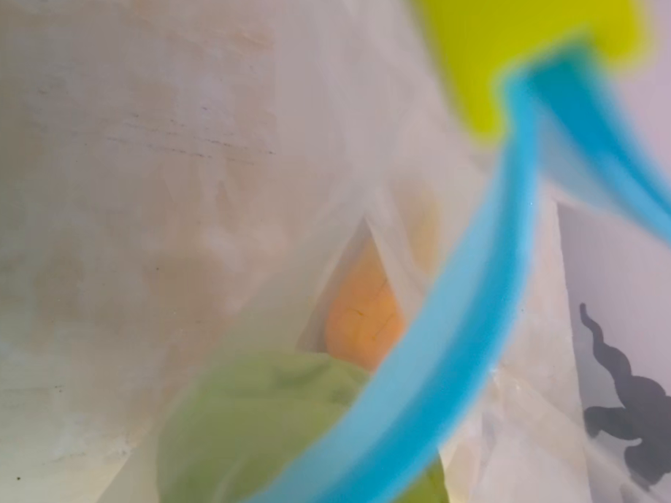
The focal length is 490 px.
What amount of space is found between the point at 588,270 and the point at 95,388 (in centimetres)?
56.3

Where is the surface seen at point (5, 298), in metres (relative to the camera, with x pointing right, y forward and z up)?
(-0.112, 0.173, -0.016)

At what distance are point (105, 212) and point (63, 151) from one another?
0.082 feet

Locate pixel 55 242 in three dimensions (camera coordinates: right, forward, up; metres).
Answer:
(-0.103, 0.187, 0.002)

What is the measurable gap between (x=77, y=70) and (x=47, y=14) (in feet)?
0.067

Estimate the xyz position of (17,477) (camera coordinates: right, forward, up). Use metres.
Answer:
(-0.106, 0.165, -0.071)

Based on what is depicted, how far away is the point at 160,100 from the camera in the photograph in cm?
22.7

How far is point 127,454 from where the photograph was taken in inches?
7.47

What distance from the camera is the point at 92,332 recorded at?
0.621ft

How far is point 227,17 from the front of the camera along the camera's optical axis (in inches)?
10.29

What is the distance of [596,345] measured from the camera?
0.569 metres

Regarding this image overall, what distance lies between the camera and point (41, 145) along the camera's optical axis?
190 mm

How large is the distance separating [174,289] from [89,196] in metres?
0.047

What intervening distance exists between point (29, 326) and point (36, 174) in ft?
0.171

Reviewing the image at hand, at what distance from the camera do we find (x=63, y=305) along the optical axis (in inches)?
7.28

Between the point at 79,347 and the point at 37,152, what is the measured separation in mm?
69

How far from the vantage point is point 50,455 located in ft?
0.566

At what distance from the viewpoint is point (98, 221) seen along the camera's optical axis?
199 millimetres
